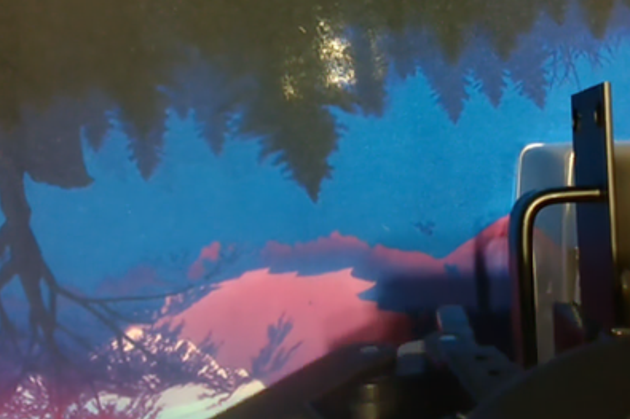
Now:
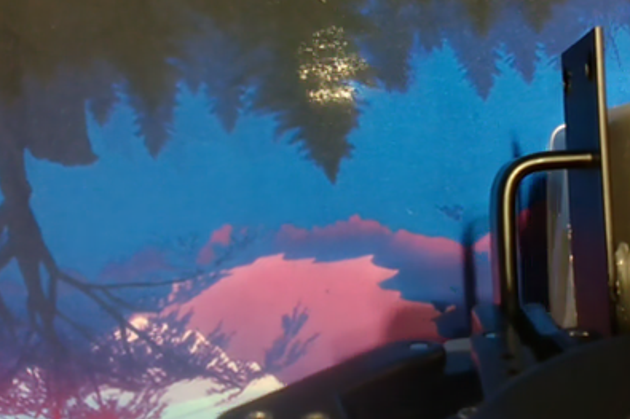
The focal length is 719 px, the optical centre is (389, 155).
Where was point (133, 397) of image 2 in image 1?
[129, 402]
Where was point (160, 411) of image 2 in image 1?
[155, 415]
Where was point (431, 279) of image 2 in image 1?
[406, 290]
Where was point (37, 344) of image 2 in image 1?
[39, 355]
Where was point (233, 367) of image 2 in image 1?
[223, 373]
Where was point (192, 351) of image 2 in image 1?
[184, 359]
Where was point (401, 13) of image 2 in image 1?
[376, 42]
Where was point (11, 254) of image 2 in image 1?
[14, 271]
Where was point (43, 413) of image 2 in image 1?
[46, 418]
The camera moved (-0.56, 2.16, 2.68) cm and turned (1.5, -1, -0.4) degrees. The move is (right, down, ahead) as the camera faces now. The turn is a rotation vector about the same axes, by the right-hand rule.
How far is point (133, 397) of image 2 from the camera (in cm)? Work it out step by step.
Match in image 1: (129, 402)
Lens distortion: small
Without the rotation = (129, 402) rotated by (-1.5, 1, 0.4) degrees = (139, 420)
Parallax in y = 420 − 397 = 23 px
Pixels from centre = 420 − 155 = 265 px
Depth = (focal length × move down − pixels from centre × move ahead) / parallax = (719 × 2.16 − 265 × 2.68) / 23 = (1553.04 − 710.2) / 23 = 842.84 / 23 = 36.6 cm
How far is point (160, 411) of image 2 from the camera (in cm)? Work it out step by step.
Match in image 1: (155, 415)
Lens distortion: small
Without the rotation = (155, 415) rotated by (-1.5, 1, 0.4) degrees = (165, 433)
Parallax in y = 433 − 411 = 22 px
Pixels from centre = 433 − 155 = 278 px
Depth = (focal length × move down − pixels from centre × move ahead) / parallax = (719 × 2.16 − 278 × 2.68) / 22 = (1553.04 − 745.04) / 22 = 808 / 22 = 36.7 cm
